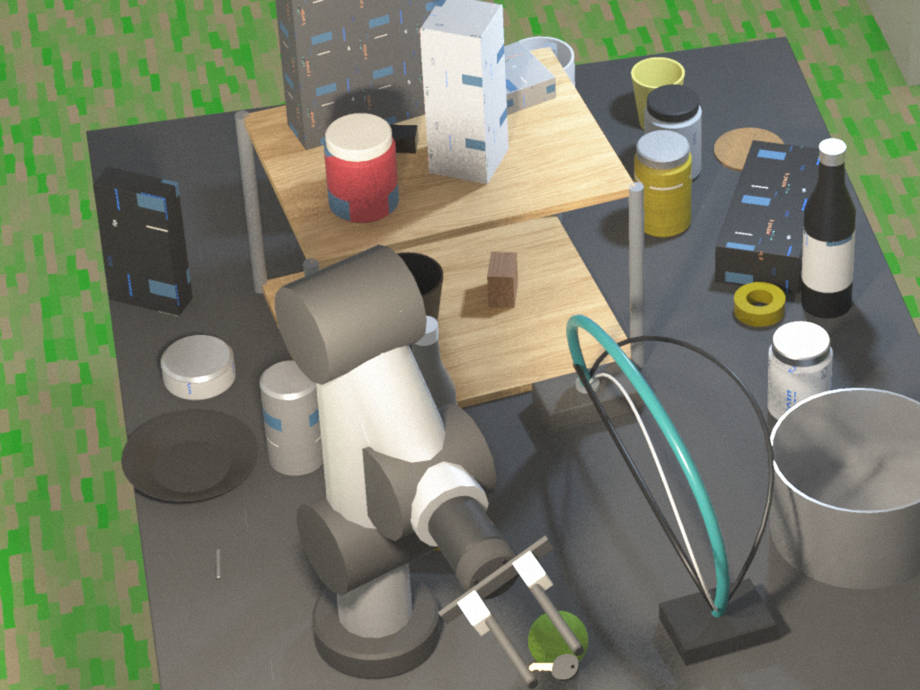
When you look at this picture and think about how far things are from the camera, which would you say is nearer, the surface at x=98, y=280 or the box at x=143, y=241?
The box at x=143, y=241

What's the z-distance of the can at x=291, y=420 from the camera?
3.5 metres

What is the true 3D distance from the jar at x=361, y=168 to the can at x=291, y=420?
0.3 metres

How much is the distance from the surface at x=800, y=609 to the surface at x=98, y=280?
2.2 metres

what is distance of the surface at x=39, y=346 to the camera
5.1 metres

